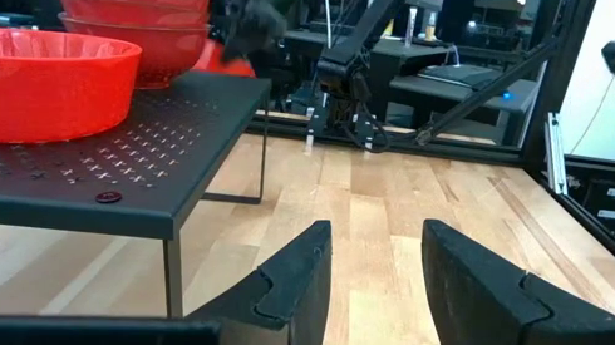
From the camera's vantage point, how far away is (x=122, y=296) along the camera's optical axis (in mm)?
336

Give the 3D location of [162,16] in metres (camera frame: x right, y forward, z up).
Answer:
(-0.113, 0.324, 0.122)

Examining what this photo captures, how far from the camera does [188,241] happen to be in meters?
0.423

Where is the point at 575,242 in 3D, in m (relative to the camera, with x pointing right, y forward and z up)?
(0.345, 0.498, -0.091)

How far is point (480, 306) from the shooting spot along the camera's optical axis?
68mm

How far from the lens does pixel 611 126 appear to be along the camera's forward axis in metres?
0.736

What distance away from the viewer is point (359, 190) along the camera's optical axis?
23.09 inches

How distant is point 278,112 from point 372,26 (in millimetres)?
254

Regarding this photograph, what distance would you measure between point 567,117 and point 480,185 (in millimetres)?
248

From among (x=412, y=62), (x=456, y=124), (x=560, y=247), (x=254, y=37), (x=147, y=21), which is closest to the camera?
(x=147, y=21)

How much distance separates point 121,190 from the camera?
17.7 cm

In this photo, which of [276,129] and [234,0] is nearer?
[234,0]

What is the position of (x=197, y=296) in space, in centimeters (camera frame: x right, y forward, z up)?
(-9.1, 34.5, -10.4)

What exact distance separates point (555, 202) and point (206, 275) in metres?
0.543

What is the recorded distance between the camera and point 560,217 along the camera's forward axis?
567 millimetres

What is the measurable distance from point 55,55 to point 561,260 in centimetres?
52.3

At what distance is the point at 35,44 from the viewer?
27.0 centimetres

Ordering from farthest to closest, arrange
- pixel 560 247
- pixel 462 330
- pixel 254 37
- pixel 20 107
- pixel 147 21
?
1. pixel 254 37
2. pixel 560 247
3. pixel 147 21
4. pixel 20 107
5. pixel 462 330

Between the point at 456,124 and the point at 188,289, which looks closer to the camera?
the point at 188,289

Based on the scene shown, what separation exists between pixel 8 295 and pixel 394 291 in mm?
321

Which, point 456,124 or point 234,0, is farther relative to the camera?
point 456,124

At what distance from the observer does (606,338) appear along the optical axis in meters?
0.039

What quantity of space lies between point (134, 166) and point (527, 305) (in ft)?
0.604
